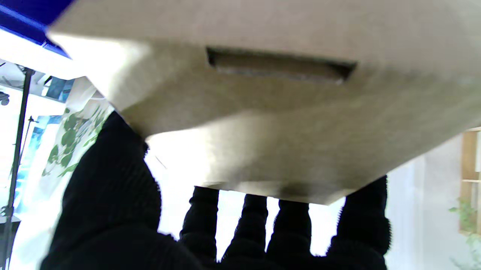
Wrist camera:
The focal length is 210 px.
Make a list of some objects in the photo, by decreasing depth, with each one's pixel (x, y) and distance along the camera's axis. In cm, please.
- green leafy plant: [75, 126]; 81.6 cm
- green leafy plant: [467, 214]; 42.1 cm

